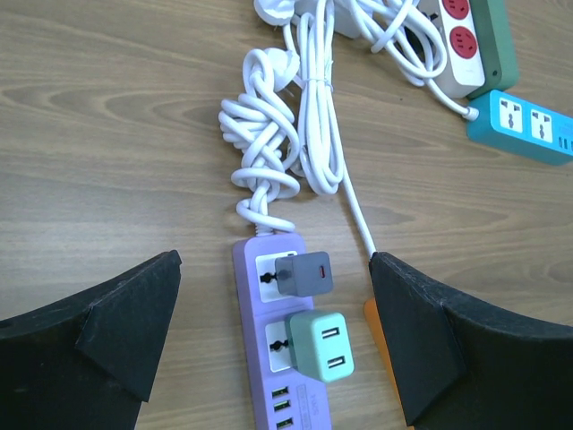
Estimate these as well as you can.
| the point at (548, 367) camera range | 0.05 m |
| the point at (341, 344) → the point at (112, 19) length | 0.30 m |
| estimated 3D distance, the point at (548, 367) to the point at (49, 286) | 0.27 m |
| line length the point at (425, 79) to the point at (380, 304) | 0.31 m |
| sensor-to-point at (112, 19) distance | 0.27 m |
